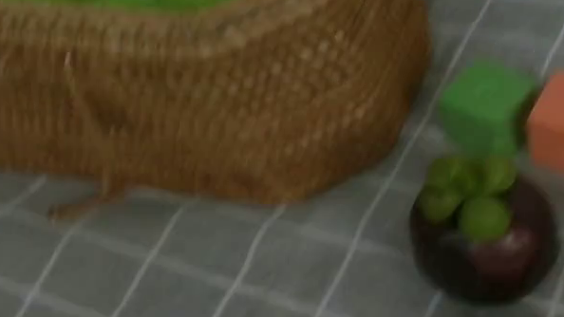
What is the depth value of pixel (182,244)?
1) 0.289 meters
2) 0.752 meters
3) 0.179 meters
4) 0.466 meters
4
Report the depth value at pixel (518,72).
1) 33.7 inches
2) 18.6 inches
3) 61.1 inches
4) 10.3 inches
2
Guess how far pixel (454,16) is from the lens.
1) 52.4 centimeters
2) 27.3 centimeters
1
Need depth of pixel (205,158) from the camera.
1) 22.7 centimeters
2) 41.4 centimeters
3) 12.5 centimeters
2
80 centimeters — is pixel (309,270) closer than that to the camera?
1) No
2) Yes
2
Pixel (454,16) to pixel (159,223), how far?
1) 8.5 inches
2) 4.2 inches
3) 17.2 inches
1
